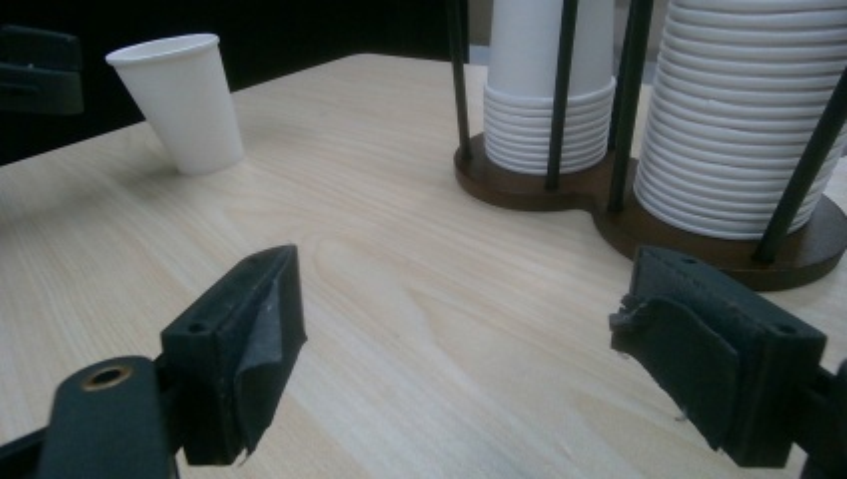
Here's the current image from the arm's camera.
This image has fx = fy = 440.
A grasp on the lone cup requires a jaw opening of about 6.2 cm.
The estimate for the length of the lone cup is 11.3 cm.
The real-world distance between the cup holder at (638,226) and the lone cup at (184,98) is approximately 30.1 cm.
